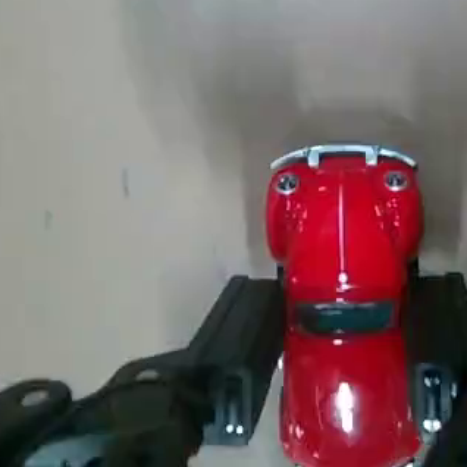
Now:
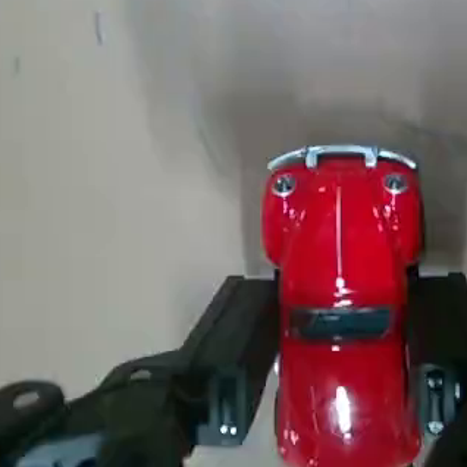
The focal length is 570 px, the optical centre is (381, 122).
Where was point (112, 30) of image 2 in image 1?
[138, 187]
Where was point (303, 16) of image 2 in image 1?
hidden
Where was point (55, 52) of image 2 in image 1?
[84, 206]
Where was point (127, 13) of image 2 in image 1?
[152, 172]
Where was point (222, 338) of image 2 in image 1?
on the gripper
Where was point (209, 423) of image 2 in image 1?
on the gripper
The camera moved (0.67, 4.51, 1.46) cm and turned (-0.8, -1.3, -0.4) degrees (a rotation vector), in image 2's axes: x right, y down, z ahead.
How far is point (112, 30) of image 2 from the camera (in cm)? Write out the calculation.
Match in image 1: (138, 187)
Lens distortion: small
With the camera's turn undone = (138, 187) rotated by (0.8, 1.3, 0.4) degrees = (153, 177)
Shift in y = 177 − 30 = 147 px
Pixels from centre = 177 − 122 = 55 px
Depth = (focal length × move down − pixels from centre × move ahead) ÷ shift = (570 × 4.51 − 55 × 1.46) ÷ 147 = (2570.7 − 80.3) ÷ 147 = 2490.4 ÷ 147 = 16.9 cm
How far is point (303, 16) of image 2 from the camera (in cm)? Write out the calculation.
Match in image 1: hidden, so can't triangulate
Estimated depth ≈ 16.7 cm
